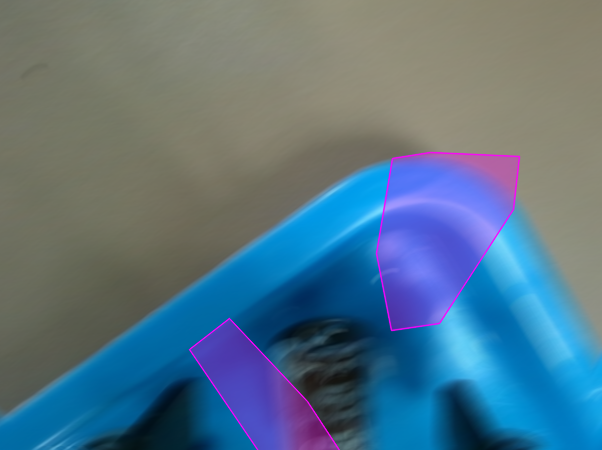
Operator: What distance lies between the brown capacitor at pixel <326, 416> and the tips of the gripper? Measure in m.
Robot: 0.041 metres
